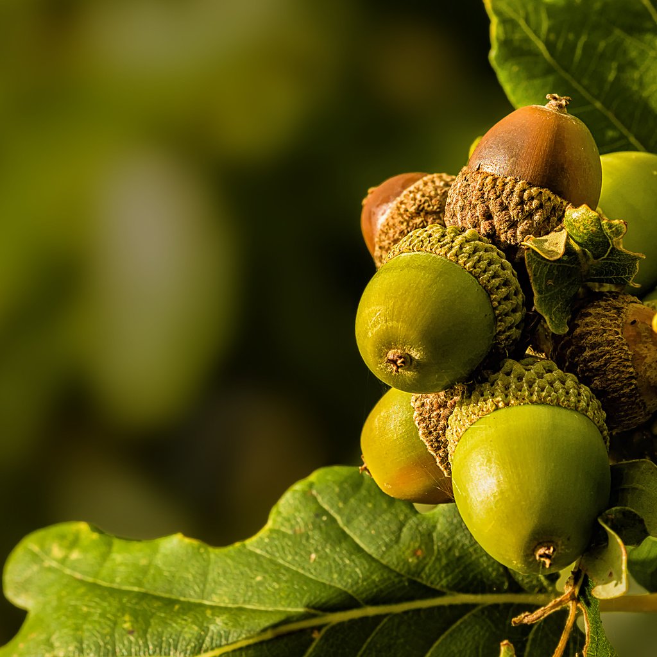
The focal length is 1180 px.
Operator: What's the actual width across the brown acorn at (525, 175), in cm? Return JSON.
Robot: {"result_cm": 1.7}
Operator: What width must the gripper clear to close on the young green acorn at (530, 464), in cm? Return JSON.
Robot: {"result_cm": 1.6}
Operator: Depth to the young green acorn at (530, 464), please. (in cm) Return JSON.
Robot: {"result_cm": 11.9}
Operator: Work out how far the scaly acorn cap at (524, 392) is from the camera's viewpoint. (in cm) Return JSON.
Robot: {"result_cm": 12.4}
